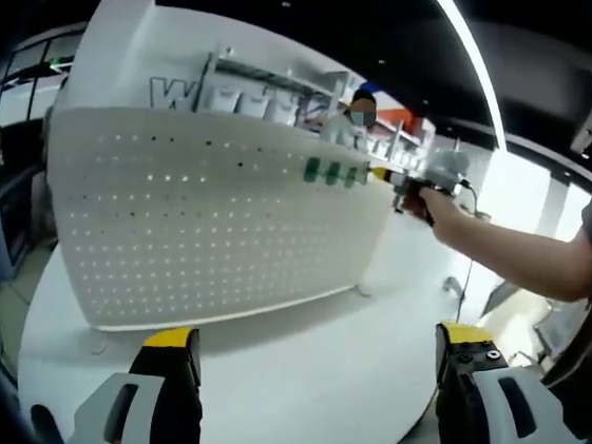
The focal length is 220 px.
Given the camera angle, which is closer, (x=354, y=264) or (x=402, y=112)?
(x=354, y=264)

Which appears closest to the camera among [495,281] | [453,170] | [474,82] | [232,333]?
[453,170]

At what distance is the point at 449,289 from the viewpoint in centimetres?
70.9

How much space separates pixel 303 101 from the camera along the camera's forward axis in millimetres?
2820

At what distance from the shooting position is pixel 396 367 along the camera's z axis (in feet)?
1.179

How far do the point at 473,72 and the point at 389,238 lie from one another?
2816mm

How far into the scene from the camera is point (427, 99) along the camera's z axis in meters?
3.152

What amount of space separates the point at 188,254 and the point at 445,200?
424 millimetres

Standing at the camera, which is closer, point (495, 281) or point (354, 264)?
point (354, 264)

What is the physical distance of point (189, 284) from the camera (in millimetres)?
342

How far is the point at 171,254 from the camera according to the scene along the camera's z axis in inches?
12.02

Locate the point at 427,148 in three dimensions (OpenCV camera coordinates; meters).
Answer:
(3.040, -1.748, 4.378)

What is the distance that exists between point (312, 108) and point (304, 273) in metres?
2.952

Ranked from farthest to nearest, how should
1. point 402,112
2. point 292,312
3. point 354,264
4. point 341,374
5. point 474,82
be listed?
point 402,112
point 474,82
point 354,264
point 292,312
point 341,374

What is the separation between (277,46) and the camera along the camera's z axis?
2.262 m

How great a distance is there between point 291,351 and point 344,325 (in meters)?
0.155

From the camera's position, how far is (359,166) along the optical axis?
0.440m

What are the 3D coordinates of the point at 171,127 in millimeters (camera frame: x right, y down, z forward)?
(-161, -120, 236)

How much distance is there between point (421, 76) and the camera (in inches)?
96.96

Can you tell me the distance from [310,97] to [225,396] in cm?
322.2

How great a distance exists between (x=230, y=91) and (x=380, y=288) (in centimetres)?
202.2

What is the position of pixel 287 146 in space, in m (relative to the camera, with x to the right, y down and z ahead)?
(-0.014, -0.118, 0.337)

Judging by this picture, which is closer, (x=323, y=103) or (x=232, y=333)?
(x=232, y=333)
